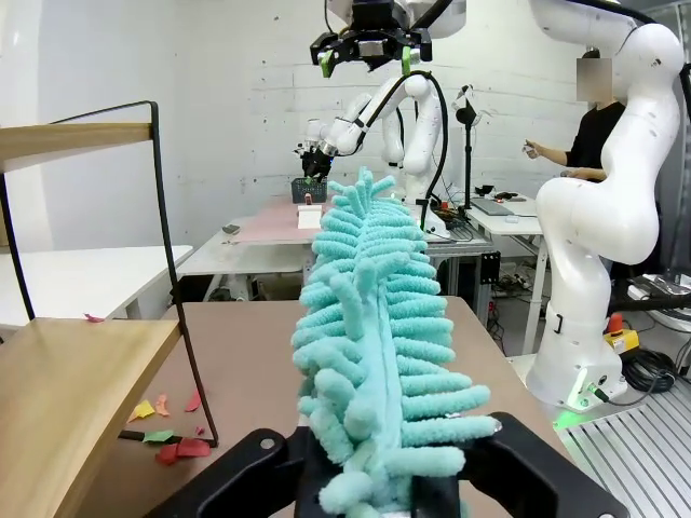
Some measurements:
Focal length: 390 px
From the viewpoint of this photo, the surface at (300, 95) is 291.0 centimeters away.
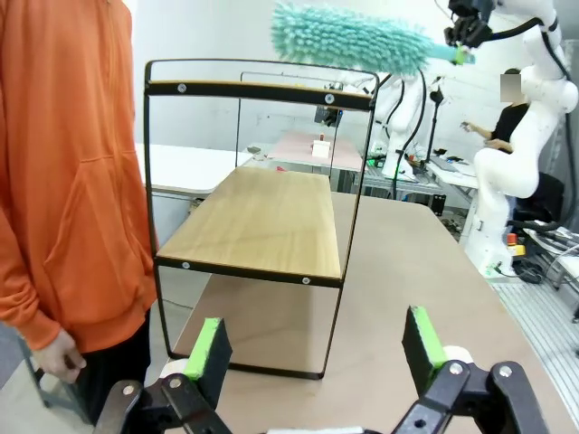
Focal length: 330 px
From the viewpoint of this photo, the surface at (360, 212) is 96.2 centimeters away.
